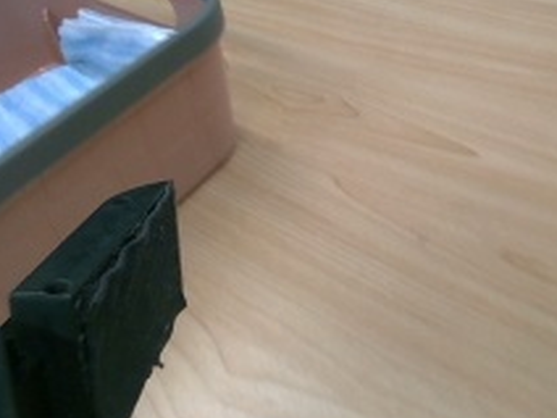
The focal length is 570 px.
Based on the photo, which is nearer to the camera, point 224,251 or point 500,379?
point 500,379

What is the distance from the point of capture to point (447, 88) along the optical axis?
326 mm

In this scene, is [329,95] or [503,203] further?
[329,95]

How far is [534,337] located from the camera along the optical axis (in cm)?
21.9

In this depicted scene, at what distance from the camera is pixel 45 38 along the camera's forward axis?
0.385 meters

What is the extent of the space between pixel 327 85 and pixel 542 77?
0.420 ft

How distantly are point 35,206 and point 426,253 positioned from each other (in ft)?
0.530

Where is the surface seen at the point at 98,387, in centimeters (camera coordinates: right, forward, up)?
(-2.1, 6.9, -2.1)

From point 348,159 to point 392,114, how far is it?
0.140 ft

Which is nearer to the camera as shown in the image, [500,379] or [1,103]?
[500,379]

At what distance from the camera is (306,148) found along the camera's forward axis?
1.020 ft

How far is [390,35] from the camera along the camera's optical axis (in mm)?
372

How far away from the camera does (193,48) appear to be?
0.246m

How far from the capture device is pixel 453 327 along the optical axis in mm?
228

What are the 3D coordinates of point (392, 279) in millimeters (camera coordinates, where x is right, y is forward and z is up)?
(50, 248, -31)

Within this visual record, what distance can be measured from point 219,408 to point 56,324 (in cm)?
17.1

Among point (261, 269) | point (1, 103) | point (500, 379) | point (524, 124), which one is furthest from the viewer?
point (1, 103)

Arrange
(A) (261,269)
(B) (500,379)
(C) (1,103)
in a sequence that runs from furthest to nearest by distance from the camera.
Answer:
(C) (1,103) > (A) (261,269) > (B) (500,379)

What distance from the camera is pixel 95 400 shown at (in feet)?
0.225

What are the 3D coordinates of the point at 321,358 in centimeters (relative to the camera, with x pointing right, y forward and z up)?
(1.8, 22.9, -5.9)

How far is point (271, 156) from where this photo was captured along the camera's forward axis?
31.1cm

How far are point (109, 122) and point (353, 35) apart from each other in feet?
0.677

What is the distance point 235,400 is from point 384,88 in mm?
199
